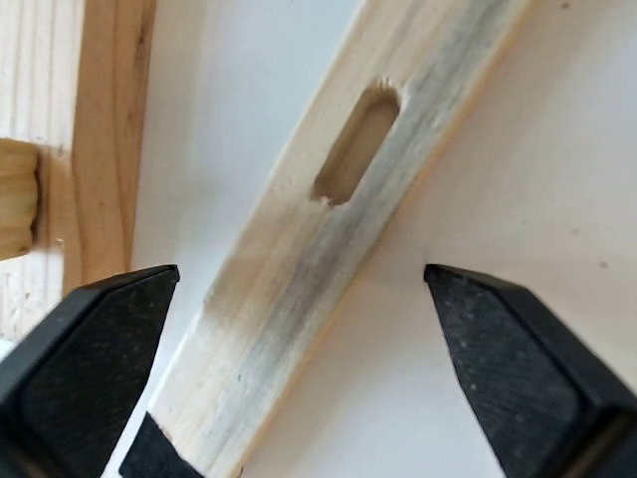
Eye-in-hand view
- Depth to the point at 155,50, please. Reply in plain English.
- Maybe 121 millimetres.
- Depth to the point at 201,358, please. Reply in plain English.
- Maybe 109 millimetres.
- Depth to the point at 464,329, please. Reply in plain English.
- Maybe 77 millimetres.
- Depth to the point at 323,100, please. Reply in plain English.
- Maybe 90 millimetres.
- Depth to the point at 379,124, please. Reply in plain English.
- Maybe 90 millimetres.
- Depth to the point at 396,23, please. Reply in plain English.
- Maybe 82 millimetres.
